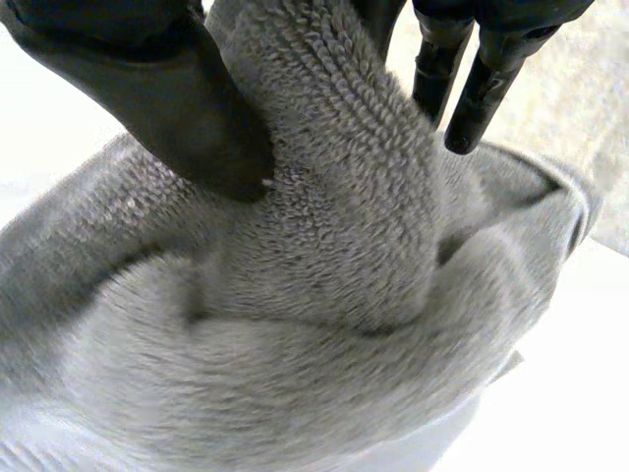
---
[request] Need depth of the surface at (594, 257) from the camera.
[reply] Roughly 54.8 cm.
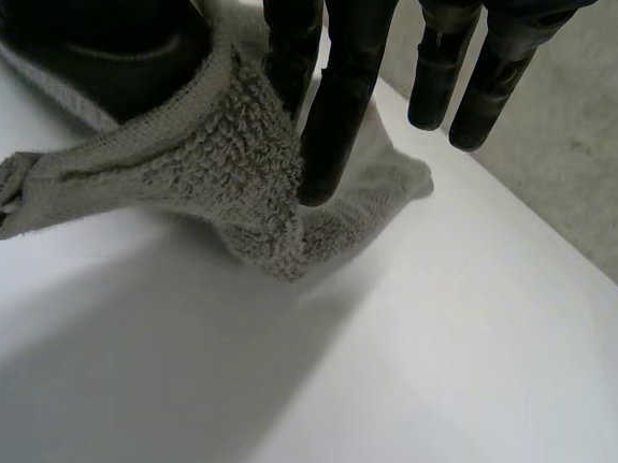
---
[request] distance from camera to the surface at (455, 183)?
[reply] I'd estimate 52.3 cm.
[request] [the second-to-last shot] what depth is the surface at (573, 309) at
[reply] Estimated at 40.7 cm.
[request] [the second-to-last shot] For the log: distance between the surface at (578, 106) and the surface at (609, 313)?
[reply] It comes to 34.5 cm.
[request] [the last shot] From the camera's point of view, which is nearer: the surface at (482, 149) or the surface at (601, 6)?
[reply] The surface at (601, 6), it seems.
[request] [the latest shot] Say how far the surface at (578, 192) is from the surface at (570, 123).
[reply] Around 10.4 cm, point to point.
